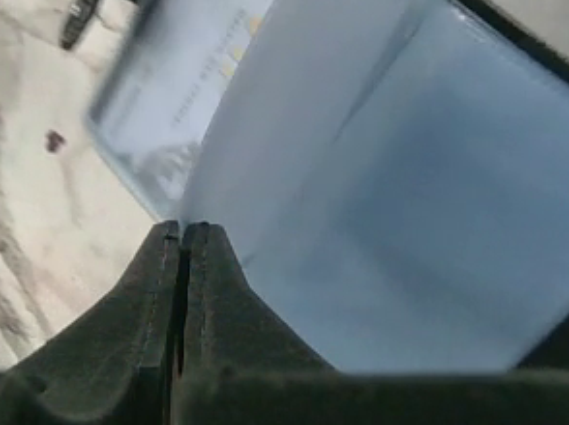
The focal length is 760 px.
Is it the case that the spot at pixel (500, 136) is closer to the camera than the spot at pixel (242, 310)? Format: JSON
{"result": false}

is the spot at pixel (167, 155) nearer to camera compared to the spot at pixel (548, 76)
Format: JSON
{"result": false}

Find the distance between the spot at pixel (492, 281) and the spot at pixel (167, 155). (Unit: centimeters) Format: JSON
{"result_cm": 9.6}

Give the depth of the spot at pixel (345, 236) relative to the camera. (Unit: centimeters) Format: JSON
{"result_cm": 18.7}

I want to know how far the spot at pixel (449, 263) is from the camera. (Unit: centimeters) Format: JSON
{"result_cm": 18.0}

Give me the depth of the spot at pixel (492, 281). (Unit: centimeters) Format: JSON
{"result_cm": 17.7}

